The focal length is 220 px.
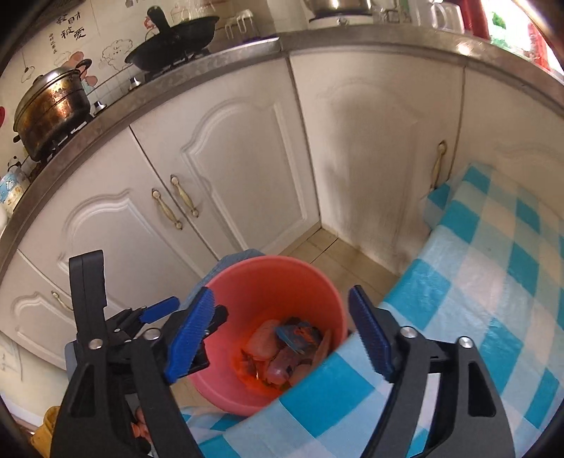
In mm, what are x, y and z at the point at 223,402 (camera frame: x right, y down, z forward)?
(-68, 192, 184)

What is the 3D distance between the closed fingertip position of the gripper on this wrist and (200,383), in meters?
0.189

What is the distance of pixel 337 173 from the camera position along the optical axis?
0.612 meters

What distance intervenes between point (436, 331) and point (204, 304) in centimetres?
16.8

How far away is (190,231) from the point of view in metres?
0.528

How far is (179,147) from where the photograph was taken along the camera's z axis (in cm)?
40.4

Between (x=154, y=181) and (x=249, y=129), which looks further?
(x=249, y=129)

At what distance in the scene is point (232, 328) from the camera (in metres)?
0.370

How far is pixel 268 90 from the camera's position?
455mm

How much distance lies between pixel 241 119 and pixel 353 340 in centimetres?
49.8

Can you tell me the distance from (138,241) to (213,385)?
1.262 feet

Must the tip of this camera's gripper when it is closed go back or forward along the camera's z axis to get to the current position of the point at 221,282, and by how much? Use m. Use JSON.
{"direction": "forward", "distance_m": 0.178}

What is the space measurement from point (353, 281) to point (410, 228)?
34.0 cm

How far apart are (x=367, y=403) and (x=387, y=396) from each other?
0.050 feet

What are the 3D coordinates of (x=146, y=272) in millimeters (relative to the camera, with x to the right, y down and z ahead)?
(-365, 105, 489)

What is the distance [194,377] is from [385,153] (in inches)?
21.19

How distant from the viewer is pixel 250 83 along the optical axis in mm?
419

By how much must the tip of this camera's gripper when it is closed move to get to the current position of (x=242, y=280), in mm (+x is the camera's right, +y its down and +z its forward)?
(-65, 38, 202)

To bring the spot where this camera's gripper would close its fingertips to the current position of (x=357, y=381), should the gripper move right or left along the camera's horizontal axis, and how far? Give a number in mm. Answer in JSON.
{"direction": "right", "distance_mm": 52}

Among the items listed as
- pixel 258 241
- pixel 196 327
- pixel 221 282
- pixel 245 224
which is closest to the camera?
pixel 196 327

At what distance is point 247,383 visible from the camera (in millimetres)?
321

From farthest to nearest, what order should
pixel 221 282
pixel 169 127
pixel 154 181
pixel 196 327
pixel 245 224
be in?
pixel 245 224, pixel 154 181, pixel 169 127, pixel 221 282, pixel 196 327

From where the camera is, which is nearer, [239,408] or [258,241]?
[239,408]

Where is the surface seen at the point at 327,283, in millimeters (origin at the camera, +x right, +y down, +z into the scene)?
(55, 63, 266)

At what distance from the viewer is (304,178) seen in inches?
27.67

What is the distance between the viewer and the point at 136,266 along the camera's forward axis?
0.462 meters

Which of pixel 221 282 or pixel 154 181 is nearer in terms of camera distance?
pixel 221 282
